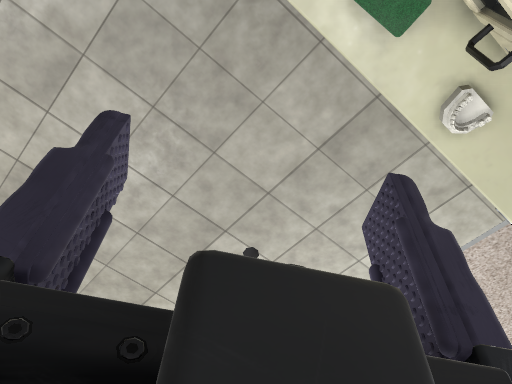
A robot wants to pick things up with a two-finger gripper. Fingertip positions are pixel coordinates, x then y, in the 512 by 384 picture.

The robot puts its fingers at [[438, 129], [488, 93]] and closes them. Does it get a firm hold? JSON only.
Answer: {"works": true}

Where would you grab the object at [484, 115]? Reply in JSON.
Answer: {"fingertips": [[439, 129], [487, 93]]}

